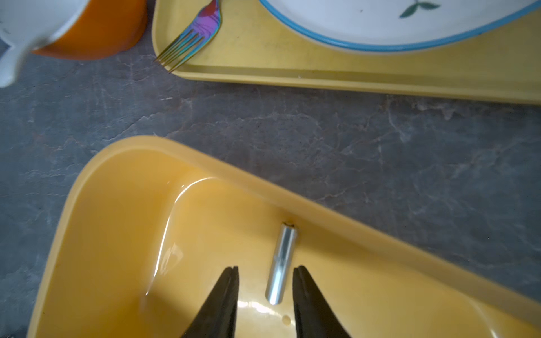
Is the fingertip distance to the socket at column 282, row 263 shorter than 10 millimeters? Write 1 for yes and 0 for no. 0
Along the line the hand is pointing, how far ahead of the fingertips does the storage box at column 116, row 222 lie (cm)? 2.6 centimeters
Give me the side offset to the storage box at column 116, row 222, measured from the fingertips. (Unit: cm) 9.1 centimeters to the left
